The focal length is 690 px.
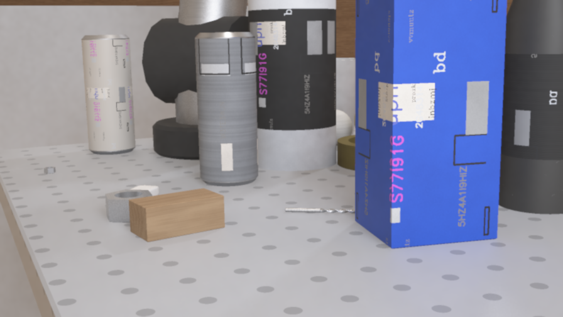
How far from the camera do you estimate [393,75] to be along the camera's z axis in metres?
0.406

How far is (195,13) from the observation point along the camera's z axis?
2.450ft

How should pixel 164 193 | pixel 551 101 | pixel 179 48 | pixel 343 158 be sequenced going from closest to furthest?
1. pixel 551 101
2. pixel 164 193
3. pixel 343 158
4. pixel 179 48

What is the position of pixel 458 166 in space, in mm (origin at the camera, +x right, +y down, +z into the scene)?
(110, 5, 425)

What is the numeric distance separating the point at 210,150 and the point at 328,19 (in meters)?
0.177

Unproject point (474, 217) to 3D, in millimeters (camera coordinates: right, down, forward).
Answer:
(122, 37, 434)

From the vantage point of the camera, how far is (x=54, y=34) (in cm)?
106.1

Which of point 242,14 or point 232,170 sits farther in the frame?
point 242,14

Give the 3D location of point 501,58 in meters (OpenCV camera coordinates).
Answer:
(0.134, -0.061, 0.420)

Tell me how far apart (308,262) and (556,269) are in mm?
139

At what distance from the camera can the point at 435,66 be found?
410 mm

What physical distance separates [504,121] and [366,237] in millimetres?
149

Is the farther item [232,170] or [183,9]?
[183,9]

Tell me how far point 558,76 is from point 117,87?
0.475 meters

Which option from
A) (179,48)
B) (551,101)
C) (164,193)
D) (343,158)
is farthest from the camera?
(179,48)

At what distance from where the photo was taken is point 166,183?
0.625 meters

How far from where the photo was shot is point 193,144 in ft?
2.401

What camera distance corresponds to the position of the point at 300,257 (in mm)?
412

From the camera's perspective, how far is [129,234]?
0.465 m

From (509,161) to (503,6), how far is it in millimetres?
138

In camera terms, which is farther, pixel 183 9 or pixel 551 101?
pixel 183 9

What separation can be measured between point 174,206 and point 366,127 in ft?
0.450

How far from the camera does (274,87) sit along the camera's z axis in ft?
2.165
